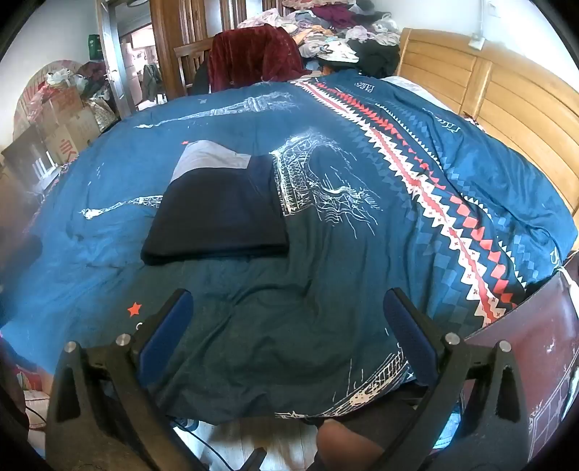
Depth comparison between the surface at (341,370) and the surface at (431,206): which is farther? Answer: the surface at (431,206)
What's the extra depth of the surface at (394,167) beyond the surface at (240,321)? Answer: 211 millimetres
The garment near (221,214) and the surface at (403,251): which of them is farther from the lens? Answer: the garment near (221,214)
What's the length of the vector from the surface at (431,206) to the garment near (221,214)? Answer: 403 millimetres
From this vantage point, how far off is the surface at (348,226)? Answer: 370 millimetres
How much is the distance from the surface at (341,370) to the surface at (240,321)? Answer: 146 millimetres
